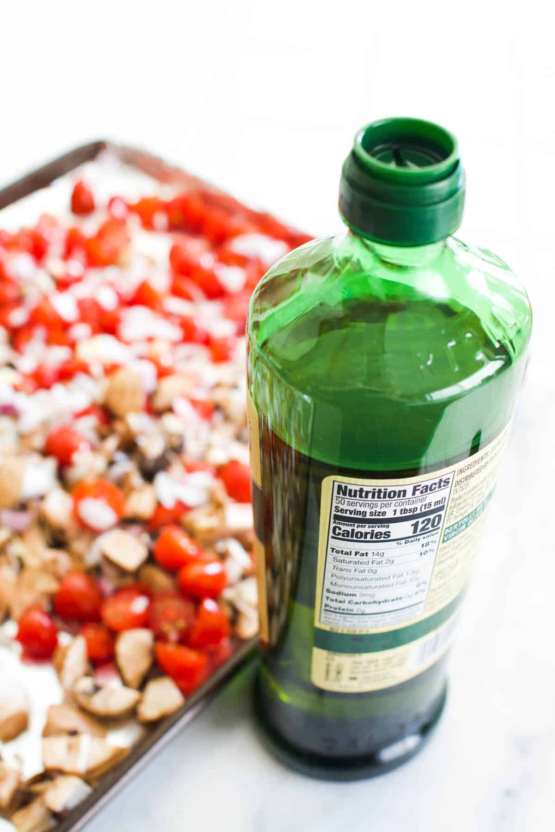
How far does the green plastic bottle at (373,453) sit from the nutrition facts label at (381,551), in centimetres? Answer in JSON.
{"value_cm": 4.1}
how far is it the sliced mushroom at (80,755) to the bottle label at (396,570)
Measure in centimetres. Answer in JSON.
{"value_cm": 17.0}
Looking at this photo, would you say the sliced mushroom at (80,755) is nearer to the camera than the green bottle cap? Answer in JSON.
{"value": false}
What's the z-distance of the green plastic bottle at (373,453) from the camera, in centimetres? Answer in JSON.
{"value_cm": 41.9}
